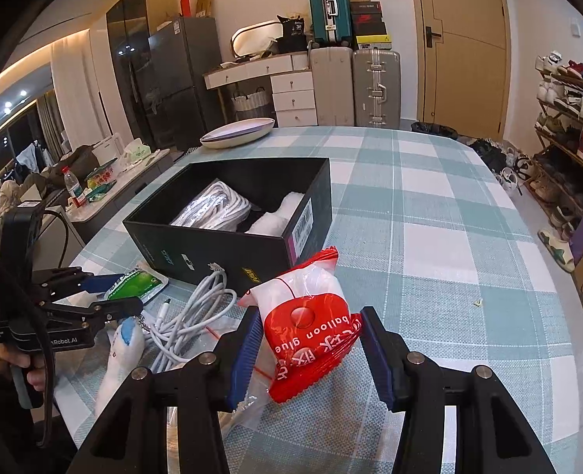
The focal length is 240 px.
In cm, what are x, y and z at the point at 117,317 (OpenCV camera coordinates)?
(-16.2, 6.9, 16.8)

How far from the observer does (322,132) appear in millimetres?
527

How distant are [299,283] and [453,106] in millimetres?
2430

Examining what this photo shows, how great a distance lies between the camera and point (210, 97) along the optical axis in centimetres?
197.2

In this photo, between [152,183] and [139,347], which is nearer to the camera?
[139,347]

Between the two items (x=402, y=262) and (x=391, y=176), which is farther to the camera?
(x=391, y=176)

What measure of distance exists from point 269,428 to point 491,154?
1933 mm

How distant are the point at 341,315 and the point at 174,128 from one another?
8.969ft

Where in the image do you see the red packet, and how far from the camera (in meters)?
[311,327], 0.102 meters

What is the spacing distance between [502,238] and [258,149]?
0.46 metres

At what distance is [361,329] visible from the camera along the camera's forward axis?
102 mm

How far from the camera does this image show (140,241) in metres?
0.20

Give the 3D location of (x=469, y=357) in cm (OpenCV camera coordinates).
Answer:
(12.7, 8.5, 12.0)

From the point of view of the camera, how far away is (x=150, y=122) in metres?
2.31

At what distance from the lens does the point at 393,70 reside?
1271mm

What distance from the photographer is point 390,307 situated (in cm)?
16.9

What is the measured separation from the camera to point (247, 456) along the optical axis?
0.327 feet

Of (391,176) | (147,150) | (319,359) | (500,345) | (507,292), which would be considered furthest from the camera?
(147,150)
